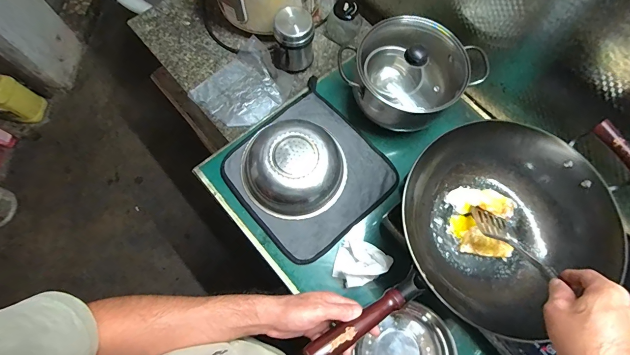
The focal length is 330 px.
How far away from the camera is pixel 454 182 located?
63.2cm

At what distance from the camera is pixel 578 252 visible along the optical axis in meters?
0.564

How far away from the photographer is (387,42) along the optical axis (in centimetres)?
70.7

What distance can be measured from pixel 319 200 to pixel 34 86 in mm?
1664

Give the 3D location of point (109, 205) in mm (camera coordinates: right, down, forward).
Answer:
(-938, 127, 1518)

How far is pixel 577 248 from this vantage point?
566 millimetres

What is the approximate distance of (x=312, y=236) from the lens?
0.662 metres

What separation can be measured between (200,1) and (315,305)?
2.719 ft

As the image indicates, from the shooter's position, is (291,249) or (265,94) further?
(265,94)

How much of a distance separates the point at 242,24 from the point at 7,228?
1.493 meters

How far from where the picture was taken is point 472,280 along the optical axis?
22.99 inches

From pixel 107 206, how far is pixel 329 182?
51.85 inches

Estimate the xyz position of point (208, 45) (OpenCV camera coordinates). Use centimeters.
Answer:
(-26.8, -33.1, 83.5)

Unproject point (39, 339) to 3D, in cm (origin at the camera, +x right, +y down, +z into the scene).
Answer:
(-24.9, 14.6, 30.0)

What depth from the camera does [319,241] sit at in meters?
0.658

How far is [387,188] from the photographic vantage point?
695 millimetres

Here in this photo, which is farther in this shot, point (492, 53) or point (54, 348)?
point (492, 53)

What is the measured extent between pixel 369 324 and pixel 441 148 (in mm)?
296

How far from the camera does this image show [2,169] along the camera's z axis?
154.8 centimetres

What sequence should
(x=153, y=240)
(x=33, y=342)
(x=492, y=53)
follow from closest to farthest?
(x=33, y=342) < (x=492, y=53) < (x=153, y=240)

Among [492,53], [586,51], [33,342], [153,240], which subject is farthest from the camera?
[153,240]

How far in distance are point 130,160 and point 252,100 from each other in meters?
1.055

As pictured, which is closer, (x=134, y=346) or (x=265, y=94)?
(x=134, y=346)
